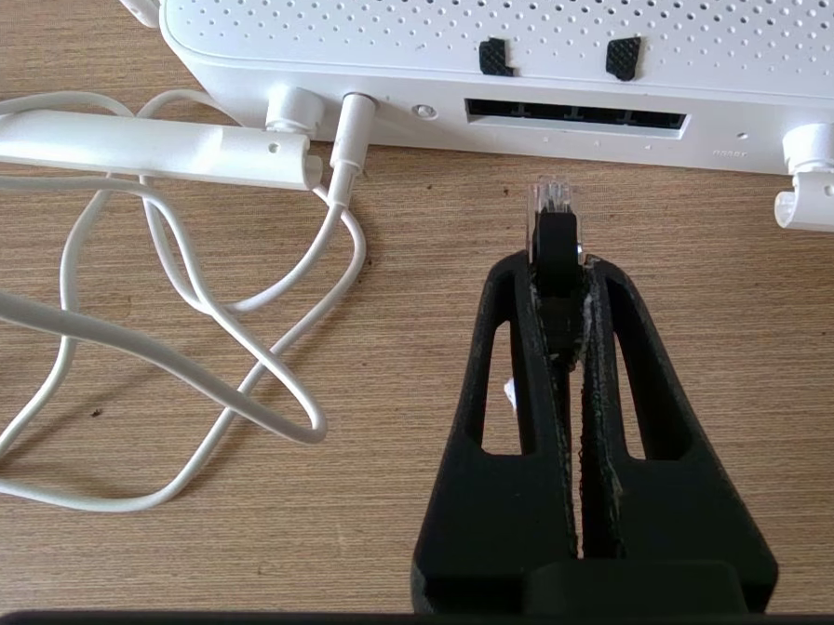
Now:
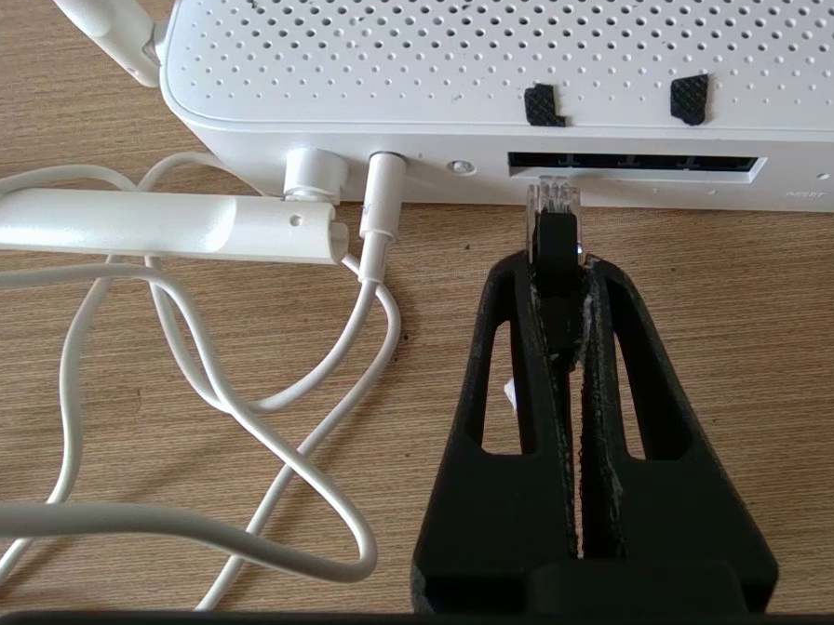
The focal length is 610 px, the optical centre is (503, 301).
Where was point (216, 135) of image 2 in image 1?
[207, 69]
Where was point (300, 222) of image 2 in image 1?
[277, 150]
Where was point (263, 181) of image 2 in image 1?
[248, 116]
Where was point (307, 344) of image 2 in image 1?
[282, 265]
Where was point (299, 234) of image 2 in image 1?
[276, 161]
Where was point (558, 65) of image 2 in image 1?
[511, 22]
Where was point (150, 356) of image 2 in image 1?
[141, 269]
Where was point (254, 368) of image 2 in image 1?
[233, 283]
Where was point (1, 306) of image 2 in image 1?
[7, 218]
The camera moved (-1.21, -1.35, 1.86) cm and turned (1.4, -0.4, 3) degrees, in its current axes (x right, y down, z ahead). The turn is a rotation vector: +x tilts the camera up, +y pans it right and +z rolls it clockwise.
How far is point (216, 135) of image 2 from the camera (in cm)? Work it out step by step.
Match in image 1: (207, 69)
Lens distortion: small
Without the rotation = (207, 69) rotated by (-1.4, 0.4, -3) degrees = (204, 102)
Shift in y = 102 - 135 = -33 px
Pixels from centre = 102 - 301 = -199 px
Depth = (focal length * move down - pixels from centre * move ahead) / shift = (610 * (-1.35) - (-199) * 1.86) / (-33) = (-823.5 - (-370.14)) / (-33) = -453.36 / (-33) = 13.7 cm
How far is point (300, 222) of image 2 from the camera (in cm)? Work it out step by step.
Match in image 1: (277, 150)
Lens distortion: small
Without the rotation = (277, 150) rotated by (-1.4, 0.4, -3) degrees = (276, 178)
Shift in y = 178 - 222 = -44 px
Pixels from centre = 178 - 301 = -123 px
Depth = (focal length * move down - pixels from centre * move ahead) / shift = (610 * (-1.35) - (-123) * 1.86) / (-44) = (-823.5 - (-228.78)) / (-44) = -594.72 / (-44) = 13.5 cm
